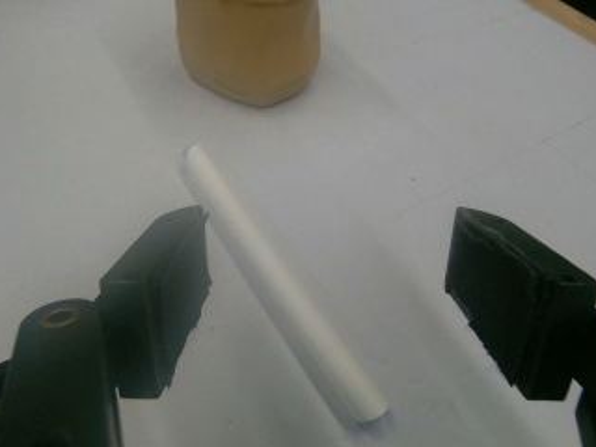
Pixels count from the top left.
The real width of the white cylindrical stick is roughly 1.8 cm.
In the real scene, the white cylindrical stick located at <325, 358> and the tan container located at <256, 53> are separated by 15.3 cm, point to point.
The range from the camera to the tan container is 20.8 cm.
